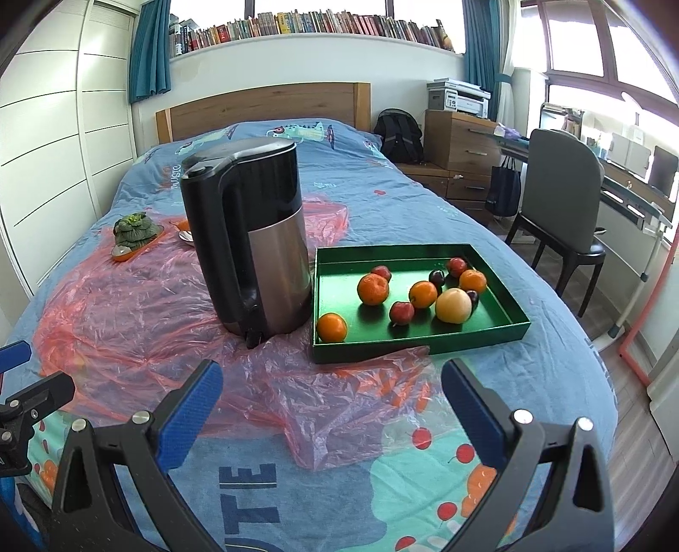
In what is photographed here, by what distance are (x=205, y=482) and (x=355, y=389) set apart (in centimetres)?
18.4

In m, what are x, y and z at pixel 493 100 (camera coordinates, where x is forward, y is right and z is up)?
(1.334, 1.238, 1.409)

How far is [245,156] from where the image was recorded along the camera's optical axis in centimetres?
20.5

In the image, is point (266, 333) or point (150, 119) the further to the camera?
point (150, 119)

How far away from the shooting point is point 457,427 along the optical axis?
0.215 metres

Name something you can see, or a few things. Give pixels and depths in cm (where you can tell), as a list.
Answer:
- grey chair [560,200]
- green tray [505,329]: 28.2 cm

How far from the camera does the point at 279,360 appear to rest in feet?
0.937

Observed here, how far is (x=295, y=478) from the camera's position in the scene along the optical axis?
186 millimetres

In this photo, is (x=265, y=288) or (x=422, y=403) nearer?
(x=422, y=403)

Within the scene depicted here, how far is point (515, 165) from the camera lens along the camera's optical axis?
4.251ft

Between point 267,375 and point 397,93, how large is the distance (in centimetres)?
202.4

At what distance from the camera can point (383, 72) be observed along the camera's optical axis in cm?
140.0

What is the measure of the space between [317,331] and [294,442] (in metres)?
0.135

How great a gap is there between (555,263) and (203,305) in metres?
2.081

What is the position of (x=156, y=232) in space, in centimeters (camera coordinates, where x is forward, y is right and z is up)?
(56.8, -46.3, 13.7)

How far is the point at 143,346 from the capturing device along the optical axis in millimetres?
304

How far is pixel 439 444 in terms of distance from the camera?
204 millimetres

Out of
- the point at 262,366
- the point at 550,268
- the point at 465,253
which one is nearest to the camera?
the point at 262,366
